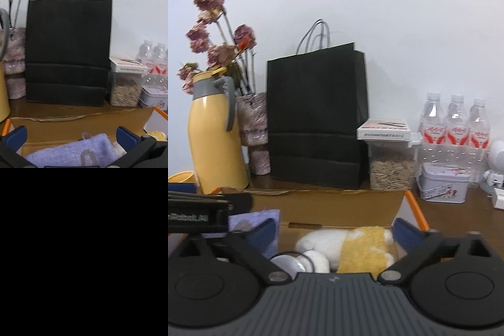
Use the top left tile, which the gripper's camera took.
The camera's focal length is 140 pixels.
> Looking at this photo, would you say the surface at (47,45) is nearer to the camera than the purple cloth located at (71,151)?
No.
> camera-to-black paper bag located at (68,51) minus camera-to-surface at (143,154)?
13.0 inches.
> distance camera the surface at (98,36)
15.1 inches.
> Depth of the surface at (79,131) from the viewer?
11.0 inches.
> From this vantage point, how far off is the surface at (10,112)?
14.5 inches.
